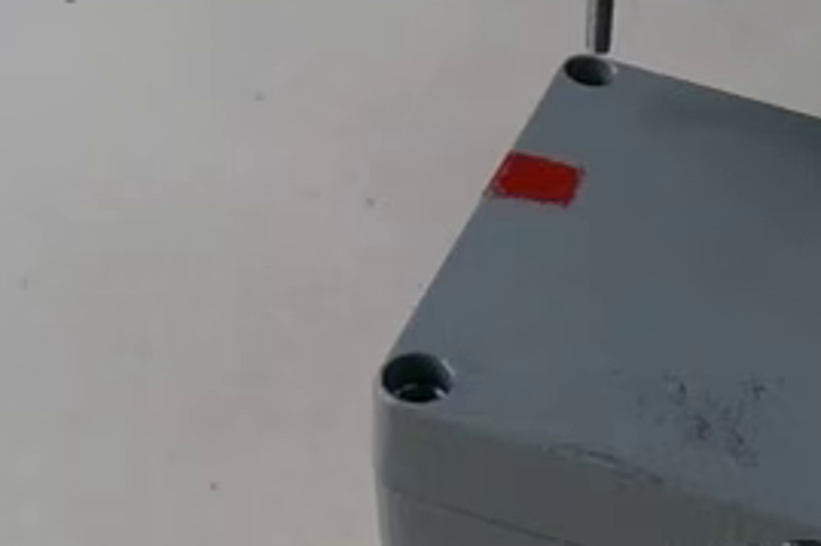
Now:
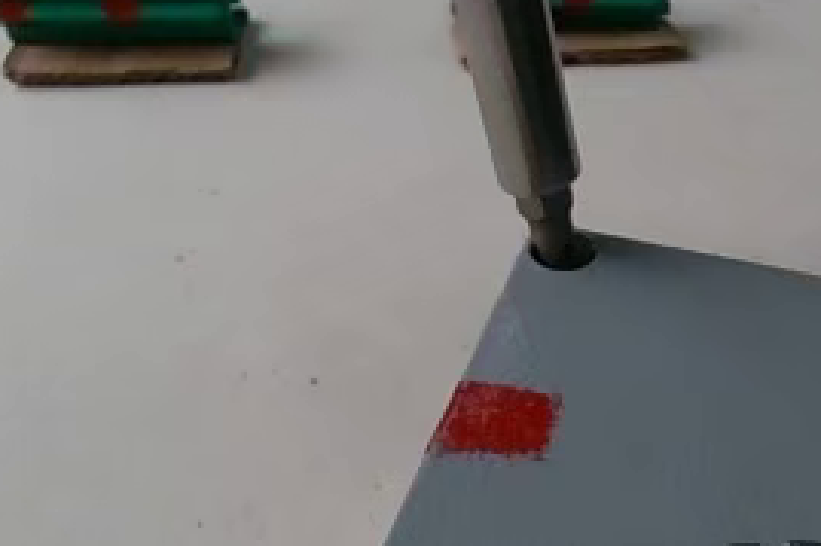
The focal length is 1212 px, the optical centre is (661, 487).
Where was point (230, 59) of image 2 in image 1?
out of view
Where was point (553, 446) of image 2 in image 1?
[577, 201]
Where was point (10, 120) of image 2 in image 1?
out of view
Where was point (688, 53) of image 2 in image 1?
out of view
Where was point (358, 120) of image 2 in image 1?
[415, 0]
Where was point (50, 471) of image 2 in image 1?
[151, 249]
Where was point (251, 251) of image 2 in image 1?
[321, 97]
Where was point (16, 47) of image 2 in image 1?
out of view
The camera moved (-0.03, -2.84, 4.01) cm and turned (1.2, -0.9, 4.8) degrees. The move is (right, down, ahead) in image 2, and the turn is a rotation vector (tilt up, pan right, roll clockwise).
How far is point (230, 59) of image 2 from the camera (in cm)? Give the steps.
In image 1: out of view, so can't triangulate
Estimated depth ≈ 24.9 cm
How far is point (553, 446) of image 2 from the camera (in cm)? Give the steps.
In image 1: (577, 201)
Lens distortion: small
Corrected for the turn = (577, 201) rotated by (-1.2, 0.9, -4.8) degrees = (574, 235)
Parallax in y = 235 - 446 = -211 px
Pixels from centre = 235 - 487 = -252 px
Depth = (focal length * move down - pixels from centre * move ahead) / parallax = (1212 * (-2.84) - (-252) * 4.01) / (-211) = (-3442.08 - (-1010.52)) / (-211) = -2431.56 / (-211) = 11.5 cm
